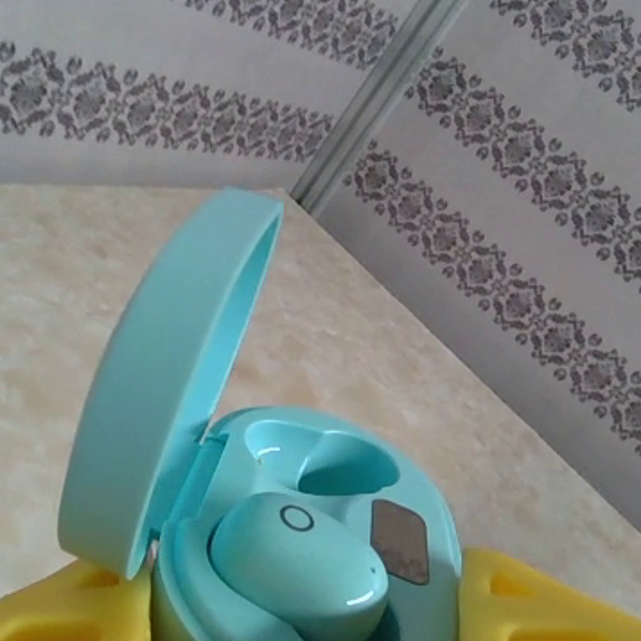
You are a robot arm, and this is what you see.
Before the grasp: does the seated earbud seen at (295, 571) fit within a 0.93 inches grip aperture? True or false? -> True
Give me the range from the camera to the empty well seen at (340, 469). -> Roughly 4.5 inches
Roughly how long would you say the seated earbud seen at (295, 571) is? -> Roughly 0.8 inches
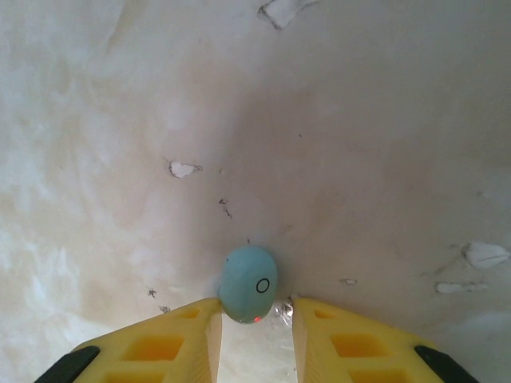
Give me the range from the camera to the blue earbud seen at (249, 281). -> Roughly 3.4 inches
